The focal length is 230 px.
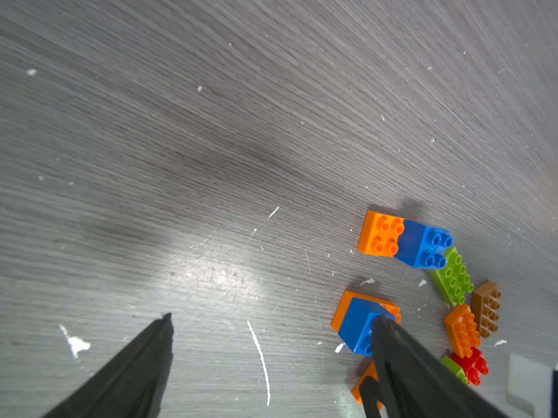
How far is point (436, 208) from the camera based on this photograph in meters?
0.23

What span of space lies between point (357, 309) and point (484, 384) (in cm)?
34.8

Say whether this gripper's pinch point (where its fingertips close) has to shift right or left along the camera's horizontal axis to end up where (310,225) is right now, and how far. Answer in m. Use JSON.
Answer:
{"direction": "right", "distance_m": 0.027}

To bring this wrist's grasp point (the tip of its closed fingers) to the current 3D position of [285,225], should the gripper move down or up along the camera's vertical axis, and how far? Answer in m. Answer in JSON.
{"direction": "up", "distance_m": 0.038}

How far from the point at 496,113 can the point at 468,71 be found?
6.2 cm

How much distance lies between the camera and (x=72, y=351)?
120 mm

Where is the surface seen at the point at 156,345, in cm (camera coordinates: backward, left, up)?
(-8.3, 4.4, -4.6)

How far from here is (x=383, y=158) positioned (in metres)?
0.18

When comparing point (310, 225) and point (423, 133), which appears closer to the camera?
point (310, 225)

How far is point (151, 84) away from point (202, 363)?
160 millimetres

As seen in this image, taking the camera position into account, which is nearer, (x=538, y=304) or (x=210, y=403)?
(x=210, y=403)

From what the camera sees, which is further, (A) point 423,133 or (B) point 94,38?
(A) point 423,133

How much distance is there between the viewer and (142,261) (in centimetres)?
12.5

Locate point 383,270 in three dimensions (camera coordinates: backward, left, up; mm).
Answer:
(-214, -92, -51)

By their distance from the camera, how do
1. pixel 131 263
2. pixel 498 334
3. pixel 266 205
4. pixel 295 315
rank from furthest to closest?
pixel 498 334, pixel 295 315, pixel 266 205, pixel 131 263

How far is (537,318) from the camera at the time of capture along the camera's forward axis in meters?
0.40

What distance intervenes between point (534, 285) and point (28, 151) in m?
0.57

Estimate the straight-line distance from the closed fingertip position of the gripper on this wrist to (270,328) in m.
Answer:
0.08

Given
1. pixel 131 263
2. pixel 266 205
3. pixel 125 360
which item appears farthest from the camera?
pixel 266 205

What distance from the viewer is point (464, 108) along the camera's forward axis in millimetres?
215

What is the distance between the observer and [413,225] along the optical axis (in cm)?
19.0

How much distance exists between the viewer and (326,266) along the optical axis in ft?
0.60

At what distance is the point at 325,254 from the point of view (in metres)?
0.18

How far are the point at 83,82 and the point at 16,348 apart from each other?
0.12m

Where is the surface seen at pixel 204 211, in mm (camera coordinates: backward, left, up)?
(-134, 44, -2)

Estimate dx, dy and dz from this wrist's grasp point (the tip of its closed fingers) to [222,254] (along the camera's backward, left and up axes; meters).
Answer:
(-0.048, 0.030, 0.022)

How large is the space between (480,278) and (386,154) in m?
0.22
